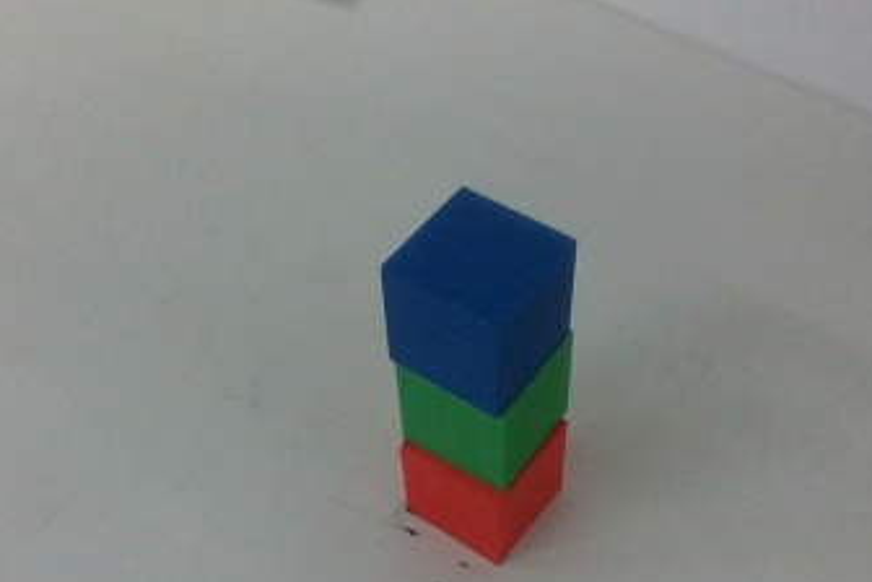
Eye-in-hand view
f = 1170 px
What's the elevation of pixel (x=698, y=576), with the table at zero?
0.0 inches
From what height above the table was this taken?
17.5 inches
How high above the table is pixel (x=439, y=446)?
2.4 inches
